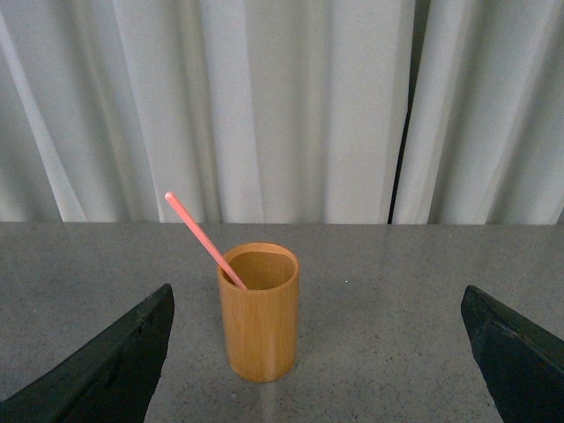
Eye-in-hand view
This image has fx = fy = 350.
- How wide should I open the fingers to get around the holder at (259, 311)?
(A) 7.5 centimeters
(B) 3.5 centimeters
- (A)
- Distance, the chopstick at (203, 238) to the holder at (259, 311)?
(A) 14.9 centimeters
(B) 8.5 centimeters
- (B)
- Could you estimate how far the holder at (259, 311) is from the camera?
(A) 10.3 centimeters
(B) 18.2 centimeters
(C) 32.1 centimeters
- (C)
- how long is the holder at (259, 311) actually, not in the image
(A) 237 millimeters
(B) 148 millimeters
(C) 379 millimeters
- (B)
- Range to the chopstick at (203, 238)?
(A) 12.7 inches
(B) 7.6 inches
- (A)
